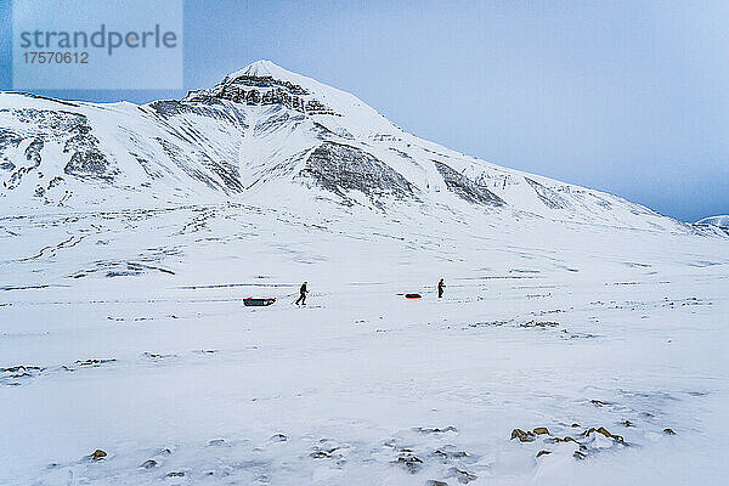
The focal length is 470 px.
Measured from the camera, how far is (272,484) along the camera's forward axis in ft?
15.3

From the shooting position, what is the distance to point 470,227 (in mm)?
77312

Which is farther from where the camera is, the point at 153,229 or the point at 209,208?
the point at 209,208

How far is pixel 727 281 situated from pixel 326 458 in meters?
40.6

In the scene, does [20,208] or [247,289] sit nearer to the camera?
[247,289]

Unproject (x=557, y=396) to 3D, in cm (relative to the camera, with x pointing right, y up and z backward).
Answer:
(291, -232, -704)

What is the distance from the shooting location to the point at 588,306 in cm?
2028

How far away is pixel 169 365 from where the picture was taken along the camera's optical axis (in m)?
9.93

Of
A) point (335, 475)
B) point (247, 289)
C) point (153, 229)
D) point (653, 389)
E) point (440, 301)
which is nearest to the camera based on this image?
point (335, 475)

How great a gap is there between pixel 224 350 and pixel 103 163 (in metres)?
80.2

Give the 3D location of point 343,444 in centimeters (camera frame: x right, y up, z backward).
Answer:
(-25, -238, -553)

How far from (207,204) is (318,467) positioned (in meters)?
69.1

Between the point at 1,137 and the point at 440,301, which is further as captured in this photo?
the point at 1,137

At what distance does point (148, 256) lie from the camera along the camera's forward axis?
39719mm

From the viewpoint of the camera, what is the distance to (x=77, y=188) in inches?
2714

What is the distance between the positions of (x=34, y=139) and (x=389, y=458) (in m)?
95.6

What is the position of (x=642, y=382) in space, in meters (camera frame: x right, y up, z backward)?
(4.63, -2.32, -7.78)

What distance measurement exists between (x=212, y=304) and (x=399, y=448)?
2038 centimetres

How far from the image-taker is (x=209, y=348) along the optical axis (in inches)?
475

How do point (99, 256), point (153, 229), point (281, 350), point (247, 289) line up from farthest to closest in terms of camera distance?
1. point (153, 229)
2. point (99, 256)
3. point (247, 289)
4. point (281, 350)

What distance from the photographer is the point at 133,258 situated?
39.0 metres

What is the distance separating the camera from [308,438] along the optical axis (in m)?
5.74

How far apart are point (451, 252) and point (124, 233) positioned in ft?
118
